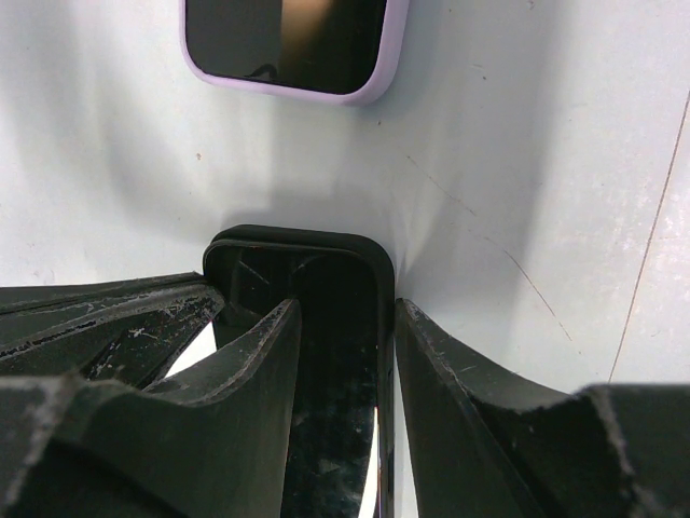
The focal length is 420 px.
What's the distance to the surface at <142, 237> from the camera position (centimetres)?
19.6
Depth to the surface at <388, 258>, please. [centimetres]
14.6
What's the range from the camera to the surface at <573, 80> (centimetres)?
11.4
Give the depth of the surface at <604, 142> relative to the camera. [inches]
4.5
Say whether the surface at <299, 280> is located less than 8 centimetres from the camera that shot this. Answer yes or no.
no
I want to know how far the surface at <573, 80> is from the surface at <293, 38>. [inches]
3.2
